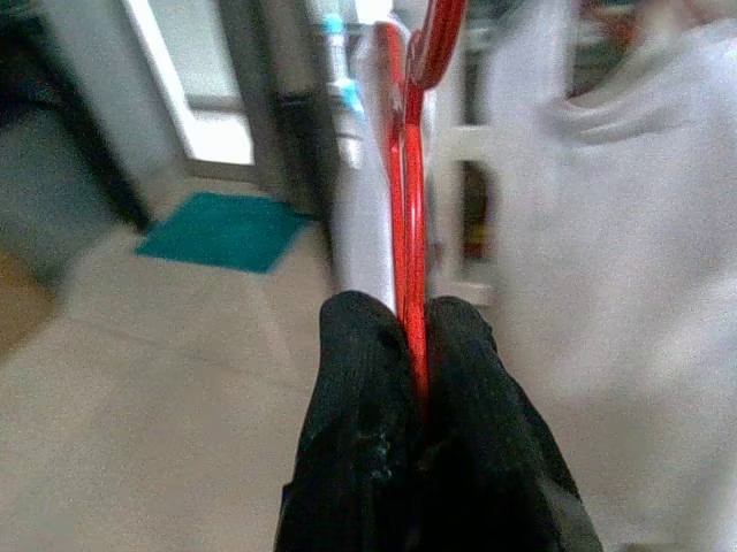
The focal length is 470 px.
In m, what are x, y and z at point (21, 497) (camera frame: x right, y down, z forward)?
(-0.657, 0.443, 0.888)

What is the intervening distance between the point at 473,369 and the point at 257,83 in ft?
3.843

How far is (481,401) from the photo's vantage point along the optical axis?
6.5 centimetres

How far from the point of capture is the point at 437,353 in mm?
76

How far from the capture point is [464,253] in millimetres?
930

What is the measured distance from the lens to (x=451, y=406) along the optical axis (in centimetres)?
6.7

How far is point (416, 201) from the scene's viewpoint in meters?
0.093

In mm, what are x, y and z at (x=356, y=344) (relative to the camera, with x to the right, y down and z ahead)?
(-1, 13, 76)

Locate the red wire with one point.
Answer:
(405,173)

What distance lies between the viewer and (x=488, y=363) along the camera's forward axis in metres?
0.071

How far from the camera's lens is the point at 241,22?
102.5 centimetres

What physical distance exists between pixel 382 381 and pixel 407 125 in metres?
0.056

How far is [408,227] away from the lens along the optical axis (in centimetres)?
9.2
